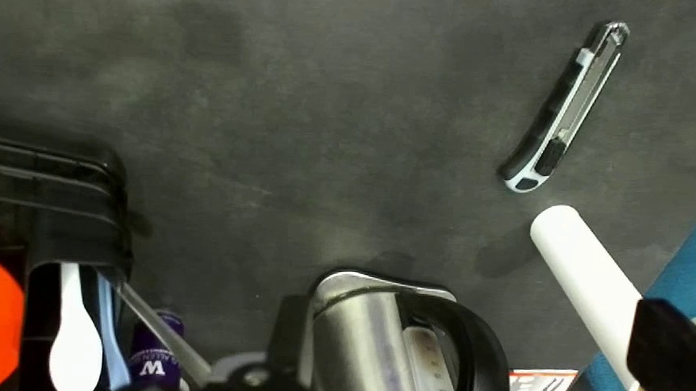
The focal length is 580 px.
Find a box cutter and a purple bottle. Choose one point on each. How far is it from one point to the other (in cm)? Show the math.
Box cutter: pixel (567, 109), depth: about 50.4 cm
Purple bottle: pixel (155, 365), depth: about 54.9 cm
Offset in the image plane: about 43.8 cm
Depth offset = 54.9 - 50.4 = 4.5 cm
Distance = sqrt(offset in the image plane^2 + depth offset^2) = sqrt(43.8^2 + 4.5^2) = 44.0 cm
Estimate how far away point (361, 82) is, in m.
0.467
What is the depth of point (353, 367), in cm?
55.4
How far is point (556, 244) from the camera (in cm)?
57.1
